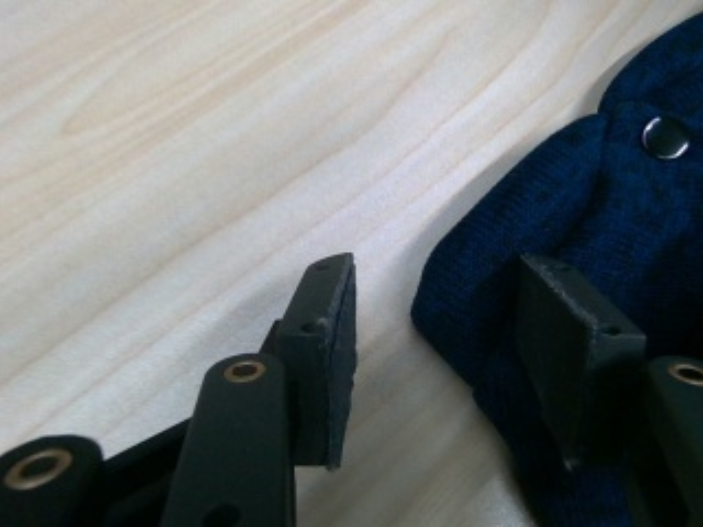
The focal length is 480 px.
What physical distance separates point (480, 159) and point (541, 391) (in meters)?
0.077

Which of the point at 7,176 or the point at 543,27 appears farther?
the point at 543,27

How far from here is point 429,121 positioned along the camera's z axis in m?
0.142

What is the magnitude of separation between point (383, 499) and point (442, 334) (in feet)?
0.127

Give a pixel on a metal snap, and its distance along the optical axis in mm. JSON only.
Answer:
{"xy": [666, 137], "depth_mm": 101}

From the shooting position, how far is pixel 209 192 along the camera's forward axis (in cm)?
13.3

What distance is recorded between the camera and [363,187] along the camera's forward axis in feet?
0.438

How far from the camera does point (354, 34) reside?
15.4 cm

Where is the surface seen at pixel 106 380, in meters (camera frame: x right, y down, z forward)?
(-0.056, 0.027, 0.115)

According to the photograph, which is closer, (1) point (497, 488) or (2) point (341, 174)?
(1) point (497, 488)

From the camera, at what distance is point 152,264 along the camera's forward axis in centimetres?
12.6

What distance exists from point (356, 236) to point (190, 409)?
0.058 meters

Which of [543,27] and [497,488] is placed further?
[543,27]

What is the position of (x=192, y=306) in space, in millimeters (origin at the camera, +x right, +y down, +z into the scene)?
(-39, 11, 122)

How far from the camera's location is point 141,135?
5.49 inches

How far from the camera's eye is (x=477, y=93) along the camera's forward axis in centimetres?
14.6

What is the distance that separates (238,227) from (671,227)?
10.2 cm

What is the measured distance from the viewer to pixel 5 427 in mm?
112
